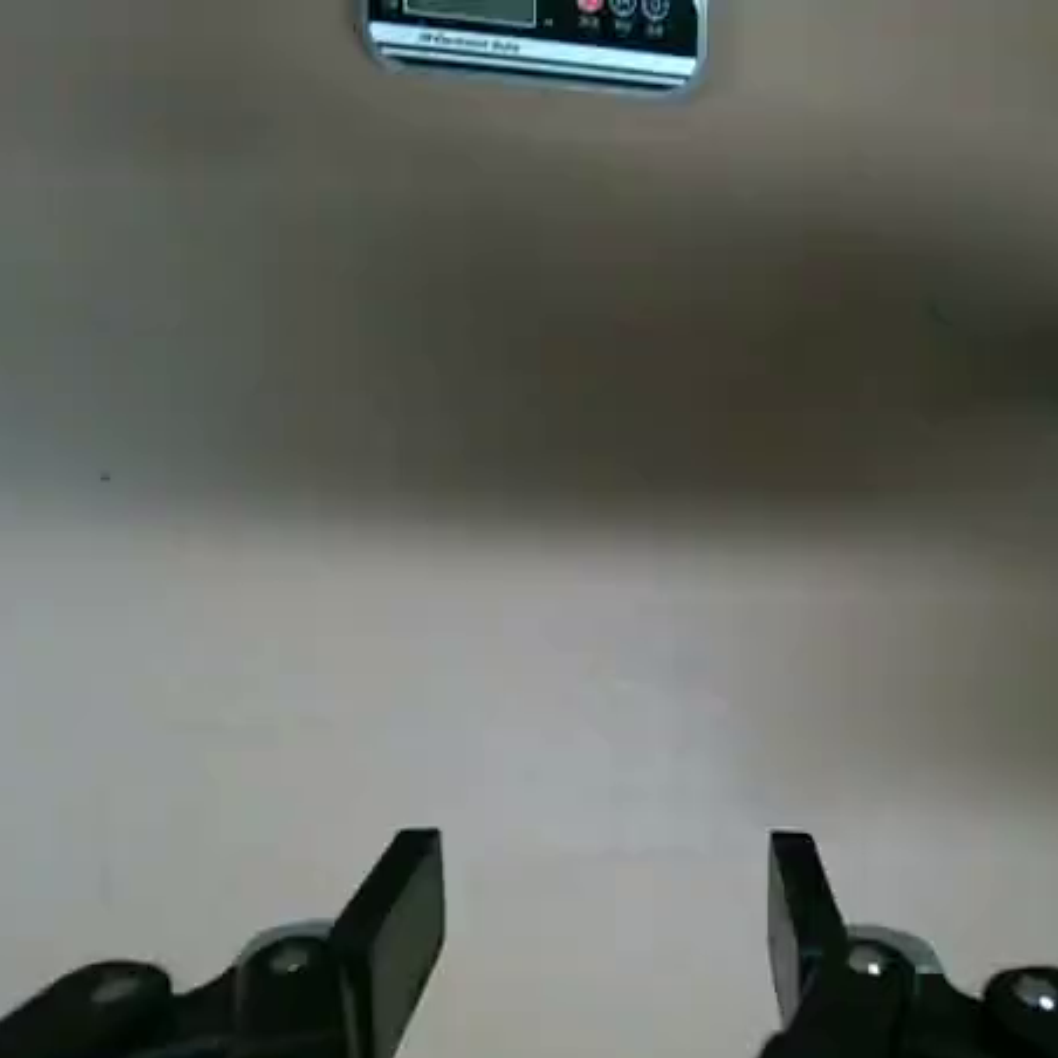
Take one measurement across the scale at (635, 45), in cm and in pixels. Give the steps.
Physical size ≈ 14.4 cm
Edge pixels: (371, 45), (703, 45)
Size in pixels = 703 - 371 = 332 px
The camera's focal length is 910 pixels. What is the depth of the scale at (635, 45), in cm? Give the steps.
Distance = focal length × physical size / size in pixels = 910 × 14.4 / 332 = 39.5 cm
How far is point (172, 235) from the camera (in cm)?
38.7
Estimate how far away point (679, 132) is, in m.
0.425
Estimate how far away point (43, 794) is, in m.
0.404
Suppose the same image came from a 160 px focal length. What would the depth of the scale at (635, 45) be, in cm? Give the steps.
Distance = focal length × physical size / size in pixels = 160 × 14.4 / 332 = 6.9 cm
